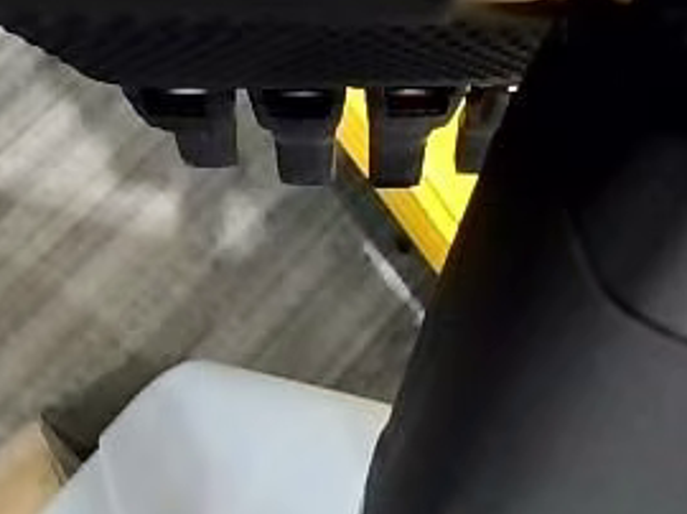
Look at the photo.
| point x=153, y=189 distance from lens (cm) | 60 |
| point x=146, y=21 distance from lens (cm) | 8 |
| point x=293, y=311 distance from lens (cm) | 66 |
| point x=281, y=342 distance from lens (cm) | 66 |
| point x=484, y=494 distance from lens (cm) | 8 |
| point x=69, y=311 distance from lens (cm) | 59 |
